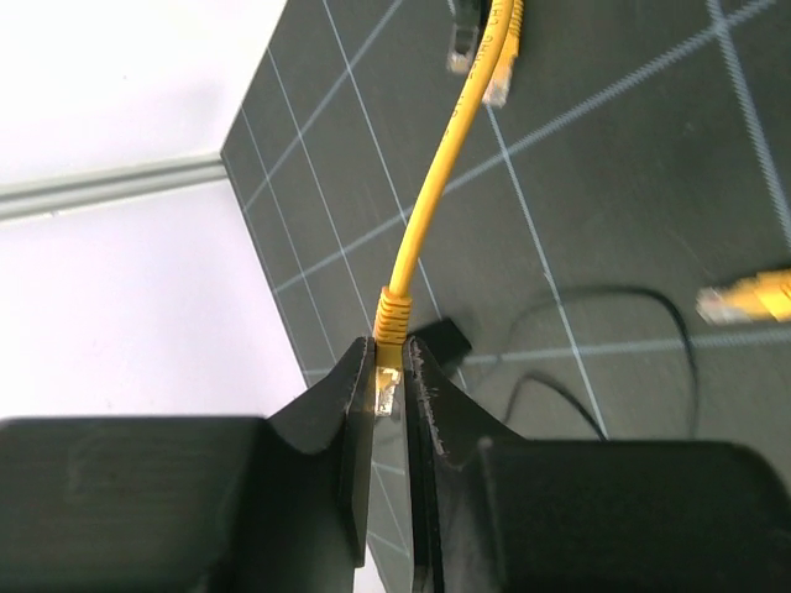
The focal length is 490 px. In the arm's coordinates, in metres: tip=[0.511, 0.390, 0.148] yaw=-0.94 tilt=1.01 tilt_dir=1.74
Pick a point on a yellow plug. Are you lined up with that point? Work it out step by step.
Yellow plug: pixel (761, 297)
Going straight down, the gripper lands at: (623, 262)
Error right in the picture ≈ 0.055 m
Error up in the picture ≈ 0.009 m, ignoring height (the point only appears below the landing spot because of the viewpoint)
Picture right, in the arm's axes = (cos(yaw), sin(yaw)) = (cos(-0.94), sin(-0.94)) = (0.590, -0.808)
Picture up, in the arm's axes = (-sin(yaw), cos(yaw)) = (0.808, 0.590)
Move = error right · picture right + error up · picture up = 0.055 · (0.590, -0.808) + 0.009 · (0.808, 0.590) = (0.040, -0.039) m
New position = tip + move = (0.511, 0.390) + (0.040, -0.039) = (0.551, 0.351) m
Distance to move = √(0.040² + (-0.039)²) = 0.056 m
Lined up (within 0.02 m)? 0.056 ≥ 0.02, so no
